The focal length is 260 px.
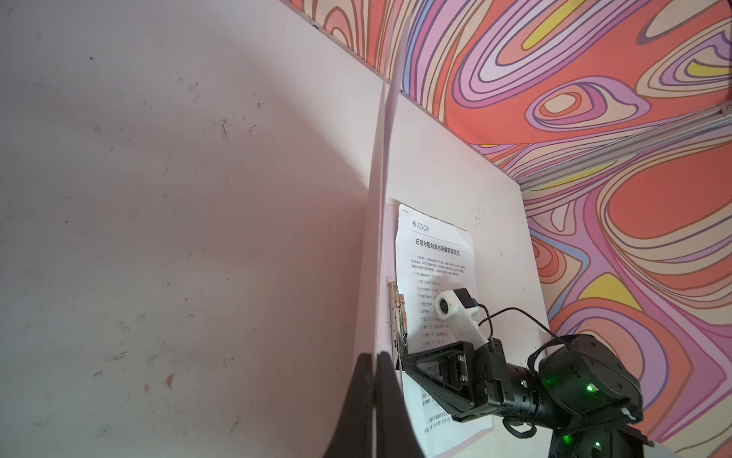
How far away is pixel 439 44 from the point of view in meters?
0.441

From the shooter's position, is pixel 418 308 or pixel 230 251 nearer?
pixel 230 251

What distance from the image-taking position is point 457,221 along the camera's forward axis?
0.497 meters

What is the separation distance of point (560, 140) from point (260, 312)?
0.800m

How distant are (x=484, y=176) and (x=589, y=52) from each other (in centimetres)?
27.4

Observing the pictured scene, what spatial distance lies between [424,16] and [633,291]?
0.739 metres

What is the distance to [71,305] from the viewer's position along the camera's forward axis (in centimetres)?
16.0

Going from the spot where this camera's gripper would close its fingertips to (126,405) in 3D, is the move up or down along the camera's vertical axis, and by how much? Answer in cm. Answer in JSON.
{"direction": "down", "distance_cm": 5.7}

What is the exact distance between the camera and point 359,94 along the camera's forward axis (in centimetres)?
39.7

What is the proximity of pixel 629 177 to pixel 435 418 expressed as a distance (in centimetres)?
75.8

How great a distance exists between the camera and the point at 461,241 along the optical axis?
0.487 m

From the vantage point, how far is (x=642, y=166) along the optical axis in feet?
2.117

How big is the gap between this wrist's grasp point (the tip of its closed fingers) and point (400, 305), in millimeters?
257

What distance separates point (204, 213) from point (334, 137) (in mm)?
183

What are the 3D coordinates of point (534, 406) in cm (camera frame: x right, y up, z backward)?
(19.0, -19.4, -29.2)

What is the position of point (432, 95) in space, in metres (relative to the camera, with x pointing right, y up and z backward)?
(0.133, 0.253, -0.533)

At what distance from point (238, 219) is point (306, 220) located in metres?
0.070

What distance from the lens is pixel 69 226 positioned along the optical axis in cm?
16.8

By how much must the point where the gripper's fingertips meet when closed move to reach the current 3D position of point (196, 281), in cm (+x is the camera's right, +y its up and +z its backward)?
(-13.7, 0.9, -11.0)

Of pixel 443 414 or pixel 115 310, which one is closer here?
pixel 115 310

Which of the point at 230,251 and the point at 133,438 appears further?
the point at 230,251

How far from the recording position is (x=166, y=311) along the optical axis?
0.189 metres

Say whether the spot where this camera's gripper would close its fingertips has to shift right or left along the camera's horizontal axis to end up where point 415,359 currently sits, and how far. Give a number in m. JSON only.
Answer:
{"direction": "right", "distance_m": 0.056}

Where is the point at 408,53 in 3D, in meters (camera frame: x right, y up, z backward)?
(0.069, 0.282, -0.451)

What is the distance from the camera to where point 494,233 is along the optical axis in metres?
0.594

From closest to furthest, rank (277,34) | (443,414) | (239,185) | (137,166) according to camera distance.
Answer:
1. (137,166)
2. (239,185)
3. (277,34)
4. (443,414)

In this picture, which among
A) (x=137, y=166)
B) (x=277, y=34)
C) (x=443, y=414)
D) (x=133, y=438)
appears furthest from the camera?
(x=443, y=414)
